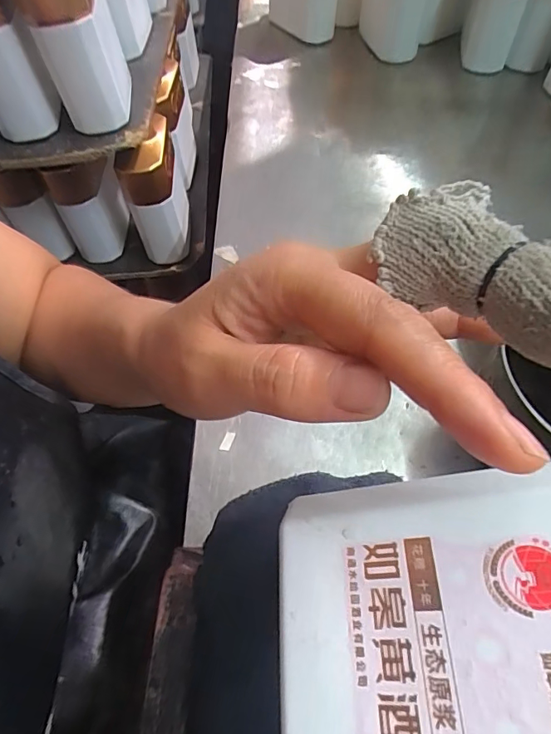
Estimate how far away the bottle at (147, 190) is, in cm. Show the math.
Opposite edges: (156, 113), (169, 265)
Real size ≈ 18.3 cm
Apparent size = √((169 − 156)² + (265 − 113)²) = 153 px
Focal length ≈ 460 px
Depth = focal length × real size ÷ apparent size = 460 × 18.3 ÷ 153 = 55.0 cm
